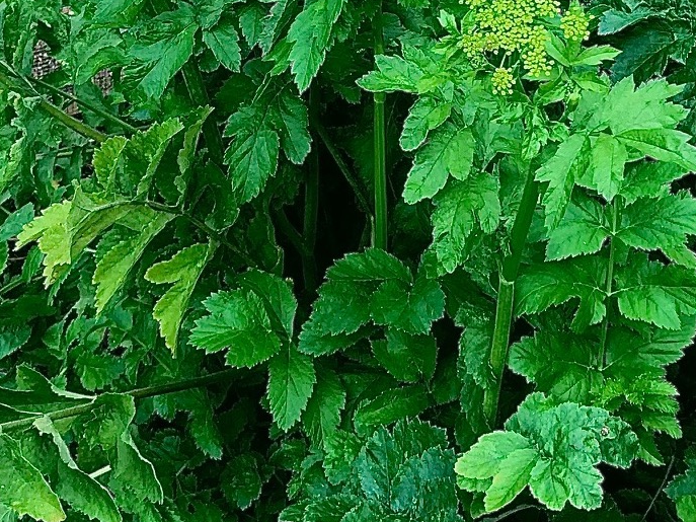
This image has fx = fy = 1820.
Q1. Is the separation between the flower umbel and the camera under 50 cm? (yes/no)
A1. No.

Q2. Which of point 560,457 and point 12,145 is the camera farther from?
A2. point 12,145

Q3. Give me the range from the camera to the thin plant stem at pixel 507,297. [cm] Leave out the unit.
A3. 137

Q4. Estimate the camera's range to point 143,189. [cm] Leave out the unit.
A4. 144

